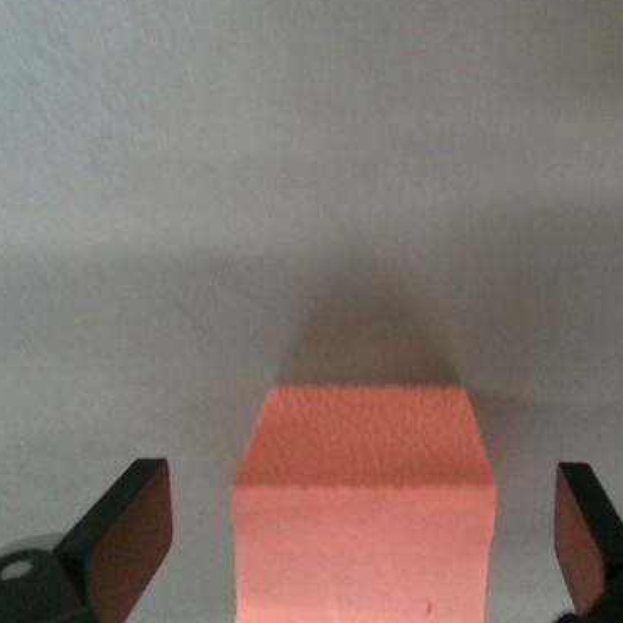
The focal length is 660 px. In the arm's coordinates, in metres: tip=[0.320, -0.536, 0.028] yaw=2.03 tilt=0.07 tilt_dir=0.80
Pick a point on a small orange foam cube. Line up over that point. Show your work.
Small orange foam cube: pixel (360, 515)
Where the gripper would land: (362, 499)
Gap right in the picture ~ 0.001 m
Gap up in the picture ~ 0.011 m (as if seen from straight overhead; perspective puts the point's pixel below the landing spot)
Picture right, in the arm's axes = (cos(yaw), sin(yaw)) = (cos(2.03), sin(2.03)) = (-0.443, 0.896)
Picture up, in the arm's axes = (-sin(yaw), cos(yaw)) = (-0.896, -0.443)
Move = gap right * picture right + gap up * picture up = 0.001 * (-0.443, 0.896) + 0.011 * (-0.896, -0.443) = (-0.010, -0.004) m
Target = tip + move = (0.320, -0.536) + (-0.010, -0.004) = (0.310, -0.540) m
Length of the move = sqrt((-0.010)**2 + (-0.004)**2) = 0.011 m
Lined up before moving (within 0.02 m)? 0.011 < 0.02, so yes
